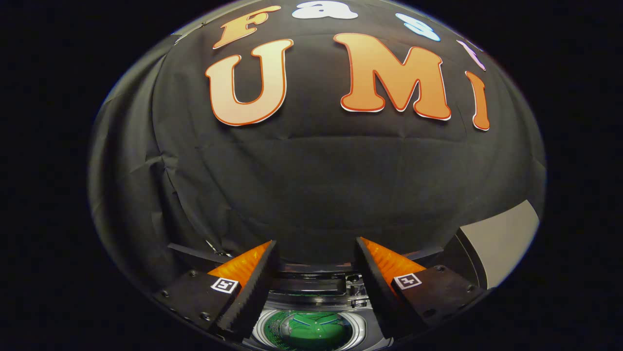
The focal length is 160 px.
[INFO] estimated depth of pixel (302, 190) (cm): 52.6
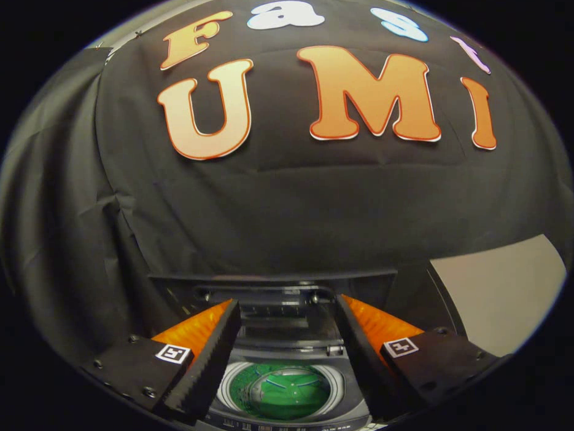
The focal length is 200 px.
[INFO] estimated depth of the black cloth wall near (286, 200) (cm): 56.3
